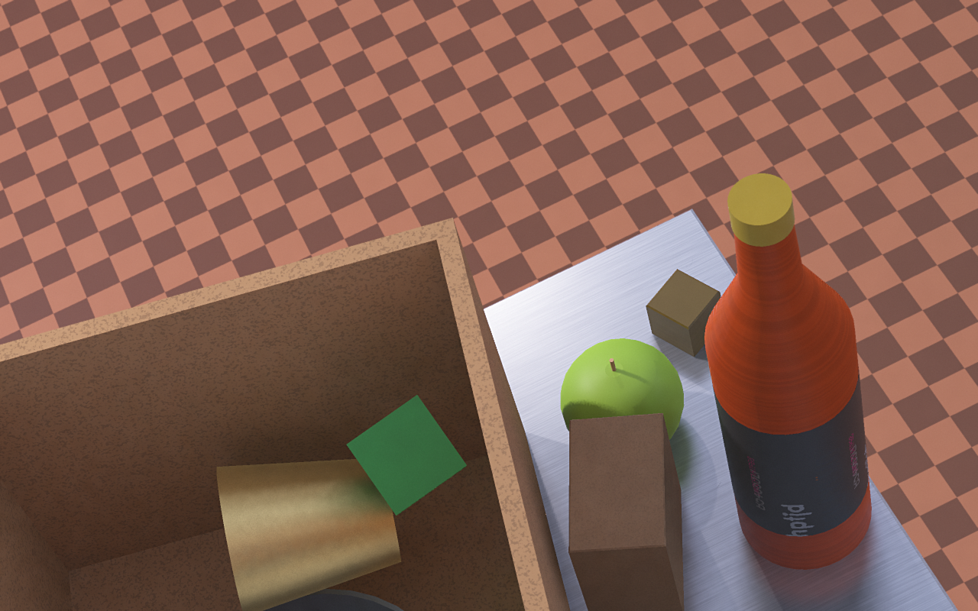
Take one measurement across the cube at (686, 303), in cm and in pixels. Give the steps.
Physical span ≈ 4.2 cm
Opposite edges: (666, 340), (699, 281)
Apparent span = √((699 − 666)² + (340 − 281)²) = 68 px
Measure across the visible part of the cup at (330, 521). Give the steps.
Physical span ≈ 9.0 cm
Opposite edges: (227, 541), (391, 510)
Apparent span = √((391 − 227)² + (541 − 510)²) = 167 px
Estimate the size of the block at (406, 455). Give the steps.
Physical span ≈ 4.6 cm
Opposite edges: (381, 419), (431, 490)
Apparent span = √((431 − 381)² + (490 − 419)²) = 87 px
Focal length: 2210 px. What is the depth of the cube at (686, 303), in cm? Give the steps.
Distance = focal length × physical span ÷ apparent span = 2210 × 4.2 ÷ 68 = 136.5 cm
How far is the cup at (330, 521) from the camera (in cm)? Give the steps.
Distance = focal length × physical span ÷ apparent span = 2210 × 9.0 ÷ 167 = 119.1 cm
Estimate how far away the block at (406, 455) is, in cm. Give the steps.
Distance = focal length × physical span ÷ apparent span = 2210 × 4.6 ÷ 87 = 116.9 cm
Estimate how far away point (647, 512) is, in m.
1.187
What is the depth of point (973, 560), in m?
2.136
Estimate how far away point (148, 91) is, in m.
2.687
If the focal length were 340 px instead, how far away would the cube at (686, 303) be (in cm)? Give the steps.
Distance = focal length × physical span ÷ apparent span = 340 × 4.2 ÷ 68 = 21.0 cm
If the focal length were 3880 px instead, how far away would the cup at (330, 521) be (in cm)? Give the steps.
Distance = focal length × physical span ÷ apparent span = 3880 × 9.0 ÷ 167 = 209.1 cm
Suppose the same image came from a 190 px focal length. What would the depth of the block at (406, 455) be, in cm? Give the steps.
Distance = focal length × physical span ÷ apparent span = 190 × 4.6 ÷ 87 = 10.0 cm
